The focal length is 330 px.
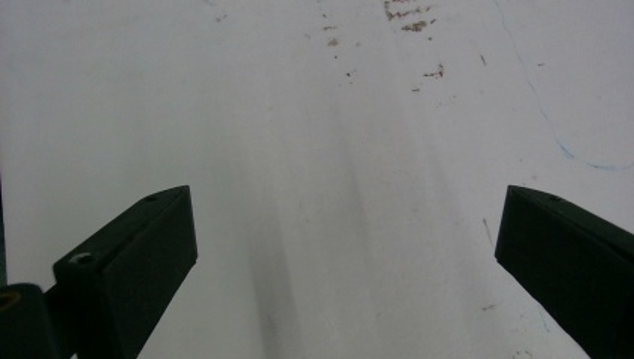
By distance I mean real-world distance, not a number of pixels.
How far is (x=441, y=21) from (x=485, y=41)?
1.18 inches

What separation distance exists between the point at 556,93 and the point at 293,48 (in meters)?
0.165

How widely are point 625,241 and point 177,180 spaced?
168mm

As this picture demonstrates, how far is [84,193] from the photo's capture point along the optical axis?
161 millimetres

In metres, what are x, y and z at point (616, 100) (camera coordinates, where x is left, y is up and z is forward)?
(-0.190, 0.050, 0.204)

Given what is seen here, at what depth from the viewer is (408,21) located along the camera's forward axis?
0.659 ft

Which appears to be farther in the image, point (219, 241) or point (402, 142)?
point (402, 142)

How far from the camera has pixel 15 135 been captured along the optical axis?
0.537ft

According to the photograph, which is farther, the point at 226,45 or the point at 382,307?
the point at 226,45

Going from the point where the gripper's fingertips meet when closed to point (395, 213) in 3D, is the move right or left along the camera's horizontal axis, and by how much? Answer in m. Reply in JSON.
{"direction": "right", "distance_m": 0.034}

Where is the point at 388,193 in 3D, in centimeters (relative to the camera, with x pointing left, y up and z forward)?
(-3.9, -0.7, 17.6)

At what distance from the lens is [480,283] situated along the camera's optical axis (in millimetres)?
170

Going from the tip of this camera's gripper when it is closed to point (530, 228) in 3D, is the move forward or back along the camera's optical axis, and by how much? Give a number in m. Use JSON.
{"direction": "back", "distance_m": 0.028}

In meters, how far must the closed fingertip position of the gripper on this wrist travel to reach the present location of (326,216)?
0.058

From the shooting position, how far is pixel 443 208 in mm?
177

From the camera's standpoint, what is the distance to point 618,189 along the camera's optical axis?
19.0 centimetres

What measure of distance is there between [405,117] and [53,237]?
7.56 inches

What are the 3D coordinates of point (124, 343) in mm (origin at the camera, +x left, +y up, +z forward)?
(37, -32, 63)

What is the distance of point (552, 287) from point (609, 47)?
22.1cm

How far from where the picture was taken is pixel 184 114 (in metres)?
0.174

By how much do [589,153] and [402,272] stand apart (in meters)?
0.139

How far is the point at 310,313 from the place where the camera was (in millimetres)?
159

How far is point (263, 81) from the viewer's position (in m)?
0.183

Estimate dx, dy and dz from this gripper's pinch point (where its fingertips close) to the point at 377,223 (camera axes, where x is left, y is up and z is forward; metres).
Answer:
(-0.024, -0.015, 0.059)
